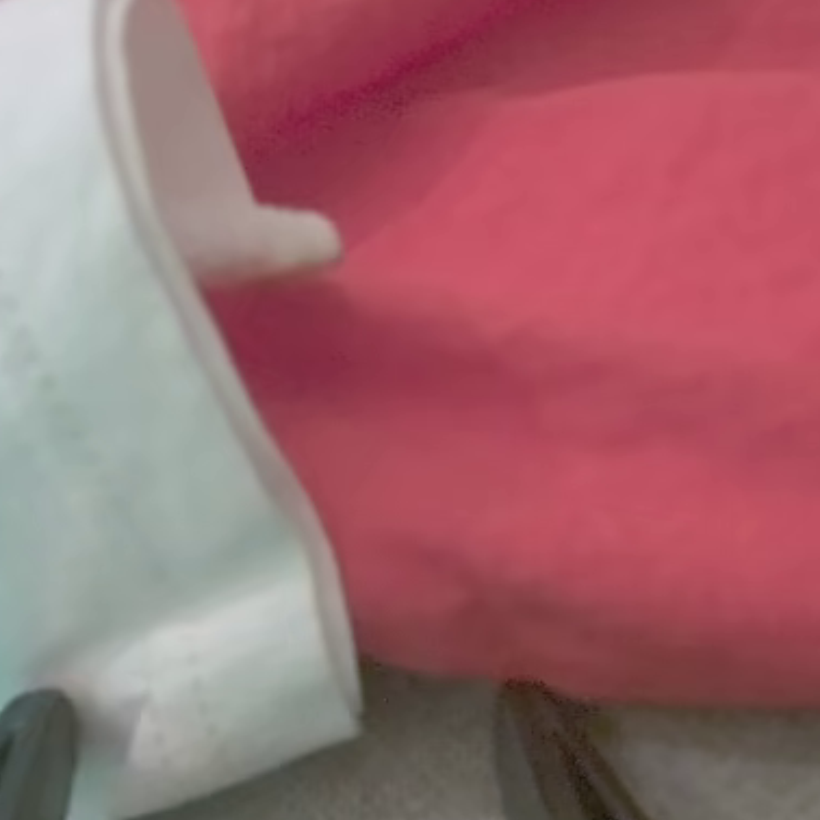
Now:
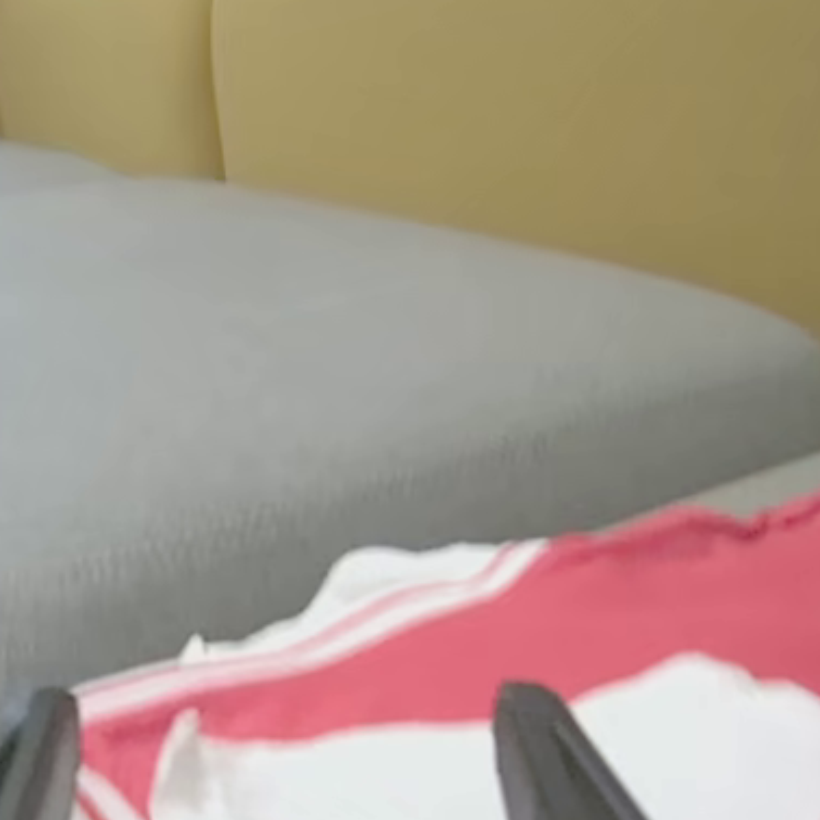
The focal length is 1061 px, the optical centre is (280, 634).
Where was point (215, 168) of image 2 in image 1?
out of view
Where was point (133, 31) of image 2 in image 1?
out of view
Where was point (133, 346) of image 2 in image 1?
out of view
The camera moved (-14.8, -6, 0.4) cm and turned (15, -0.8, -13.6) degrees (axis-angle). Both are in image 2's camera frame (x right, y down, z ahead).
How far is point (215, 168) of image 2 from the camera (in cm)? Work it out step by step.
Same point in image 1: out of view, so can't triangulate
Estimated depth ≈ 145.4 cm
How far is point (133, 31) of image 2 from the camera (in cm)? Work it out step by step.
Same point in image 1: out of view, so can't triangulate
Estimated depth ≈ 152.9 cm
